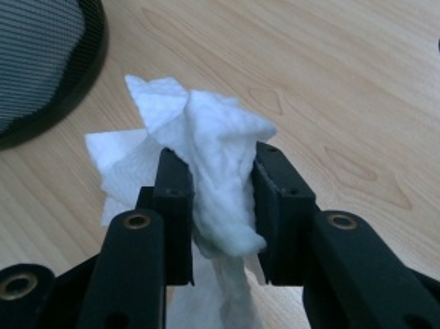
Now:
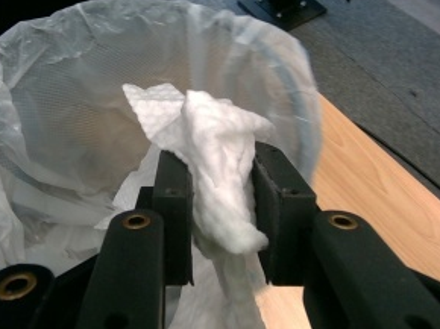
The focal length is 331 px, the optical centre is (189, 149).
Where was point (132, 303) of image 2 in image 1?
on the gripper
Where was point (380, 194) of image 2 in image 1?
out of view
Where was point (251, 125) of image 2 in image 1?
moved
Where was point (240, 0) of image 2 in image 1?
out of view
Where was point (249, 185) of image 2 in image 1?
moved
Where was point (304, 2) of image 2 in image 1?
out of view
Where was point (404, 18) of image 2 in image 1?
out of view
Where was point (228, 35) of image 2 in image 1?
out of view
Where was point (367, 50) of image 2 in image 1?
out of view
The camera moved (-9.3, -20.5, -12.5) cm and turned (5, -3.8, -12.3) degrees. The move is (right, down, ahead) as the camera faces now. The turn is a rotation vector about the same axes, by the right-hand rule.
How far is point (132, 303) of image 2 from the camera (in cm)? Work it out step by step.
In image 1: it moves with the camera, so can't triangulate
Depth by eye ≈ 5.0 cm
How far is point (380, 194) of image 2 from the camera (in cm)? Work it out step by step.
In image 1: out of view, so can't triangulate
Depth by eye ≈ 44.0 cm
